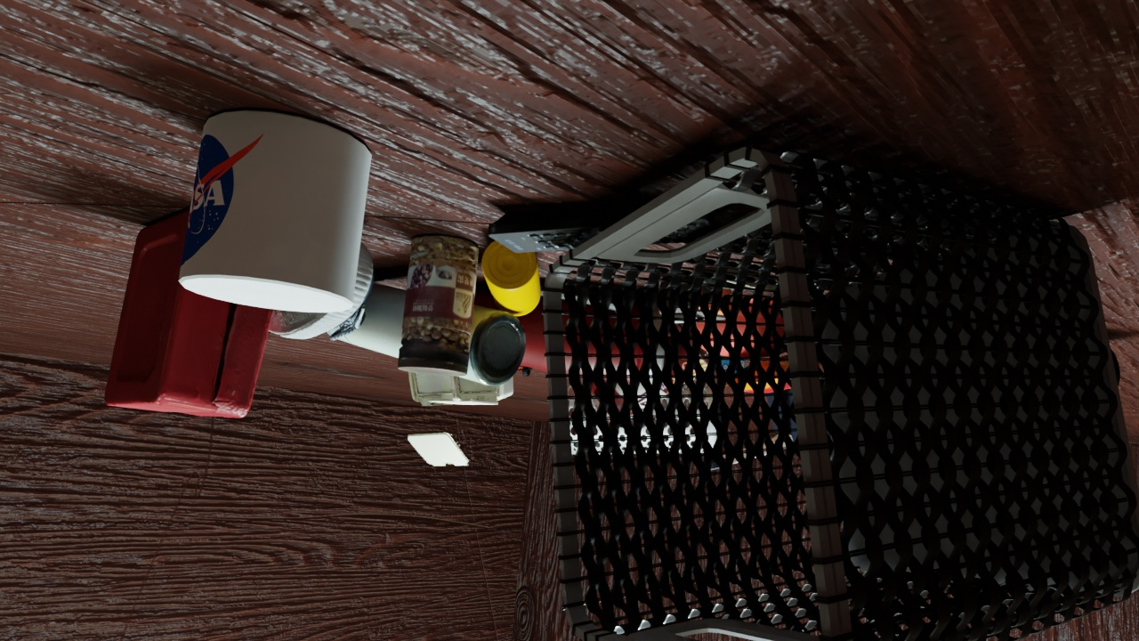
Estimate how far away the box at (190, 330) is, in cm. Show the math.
Edge pixels: (186, 211), (146, 410)
True span: about 16.3 cm
Span in pixels = sqrt((186 - 146)^2 + (410 - 211)^2) = 203 px
Focal length: about 820 px
Depth = focal length * true span / span in pixels = 820 * 16.3 / 203 = 65.8 cm
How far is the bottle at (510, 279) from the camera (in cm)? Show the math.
Edge pixels: (491, 242), (524, 315)
True span: about 6.8 cm
Span in pixels = sqrt((524 - 491)^2 + (315 - 242)^2) = 80 px
Depth = focal length * true span / span in pixels = 820 * 6.8 / 80 = 69.7 cm
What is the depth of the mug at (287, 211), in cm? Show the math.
Edge pixels: (291, 114), (260, 308)
True span: about 11.4 cm
Span in pixels = sqrt((291 - 260)^2 + (308 - 114)^2) = 196 px
Depth = focal length * true span / span in pixels = 820 * 11.4 / 196 = 47.7 cm
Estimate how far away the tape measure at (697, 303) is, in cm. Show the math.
Edge pixels: (667, 294), (732, 291)
True span: about 5.7 cm
Span in pixels = sqrt((732 - 667)^2 + (294 - 291)^2) = 65 px
Depth = focal length * true span / span in pixels = 820 * 5.7 / 65 = 71.9 cm
